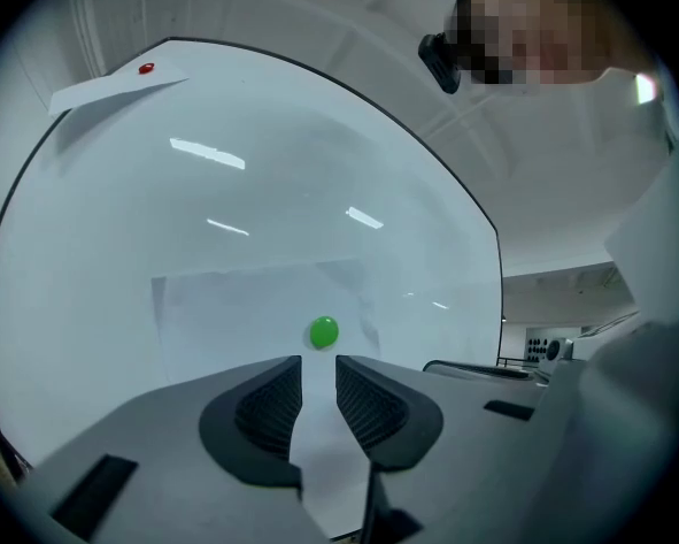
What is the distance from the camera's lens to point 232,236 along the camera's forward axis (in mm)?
138

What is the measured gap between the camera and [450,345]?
280mm

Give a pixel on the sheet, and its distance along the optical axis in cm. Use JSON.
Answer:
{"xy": [231, 320], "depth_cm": 12.9}

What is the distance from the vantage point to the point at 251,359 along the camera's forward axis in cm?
13.2

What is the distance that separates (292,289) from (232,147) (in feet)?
0.549

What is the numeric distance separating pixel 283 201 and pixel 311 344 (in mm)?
147

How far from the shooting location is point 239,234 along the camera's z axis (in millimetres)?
141

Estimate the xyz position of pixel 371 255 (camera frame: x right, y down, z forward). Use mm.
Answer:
(39, -20, 210)

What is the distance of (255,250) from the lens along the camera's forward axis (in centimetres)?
14.7

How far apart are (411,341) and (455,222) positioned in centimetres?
29.0

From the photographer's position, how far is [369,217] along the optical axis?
8.54 inches

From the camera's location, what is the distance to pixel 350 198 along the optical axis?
207 mm

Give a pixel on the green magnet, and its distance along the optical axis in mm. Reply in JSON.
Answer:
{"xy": [324, 332], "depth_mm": 165}

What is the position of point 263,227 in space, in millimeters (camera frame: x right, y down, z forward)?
(-72, -43, 152)

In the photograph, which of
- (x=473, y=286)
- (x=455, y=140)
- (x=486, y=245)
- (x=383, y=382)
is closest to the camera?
(x=383, y=382)

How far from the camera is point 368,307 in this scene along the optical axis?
0.649 feet

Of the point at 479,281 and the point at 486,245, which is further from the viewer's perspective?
the point at 486,245

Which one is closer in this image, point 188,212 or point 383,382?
point 383,382

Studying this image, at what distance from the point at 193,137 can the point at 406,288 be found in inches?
12.61
